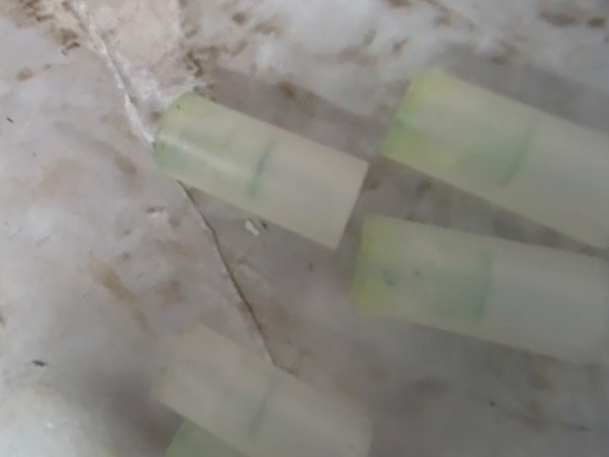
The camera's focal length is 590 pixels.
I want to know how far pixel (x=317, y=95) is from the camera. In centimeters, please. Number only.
11.4
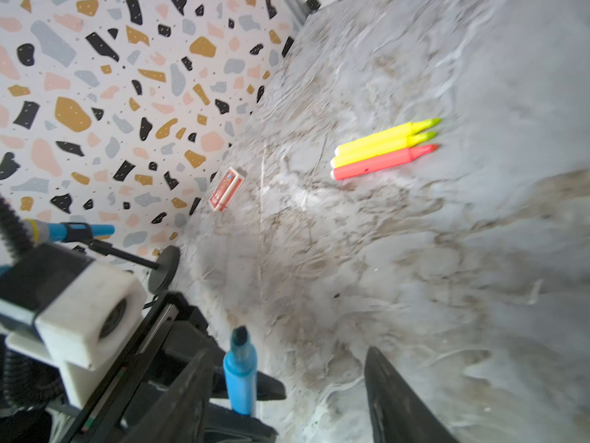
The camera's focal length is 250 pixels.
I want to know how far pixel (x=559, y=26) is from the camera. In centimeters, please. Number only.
22.4
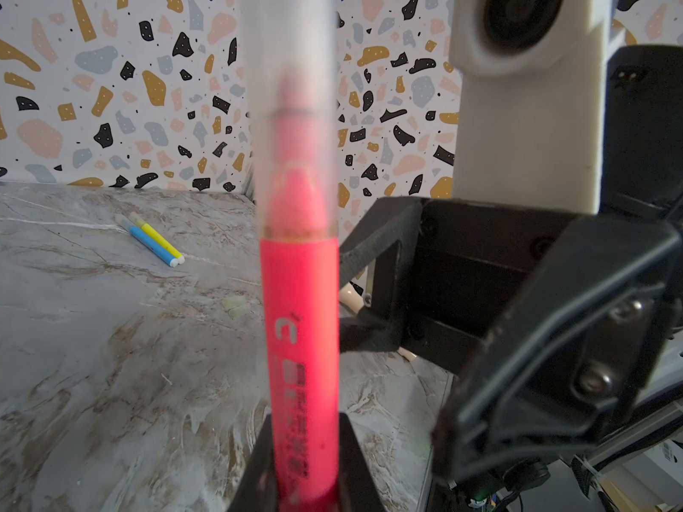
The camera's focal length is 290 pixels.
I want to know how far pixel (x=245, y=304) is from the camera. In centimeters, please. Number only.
46.7
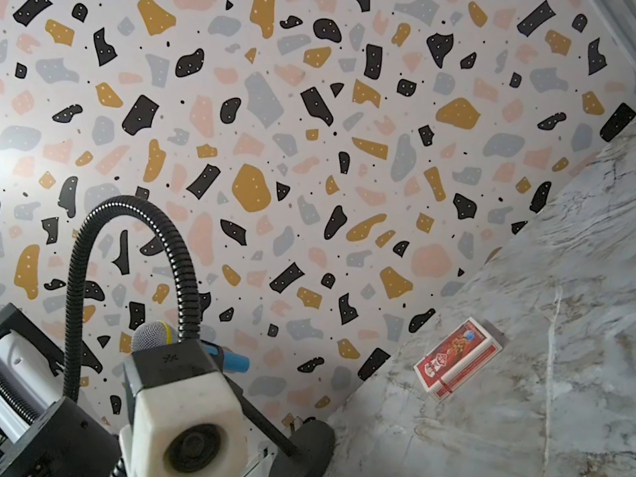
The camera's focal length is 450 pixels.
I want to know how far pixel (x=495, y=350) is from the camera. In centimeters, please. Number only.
48.6
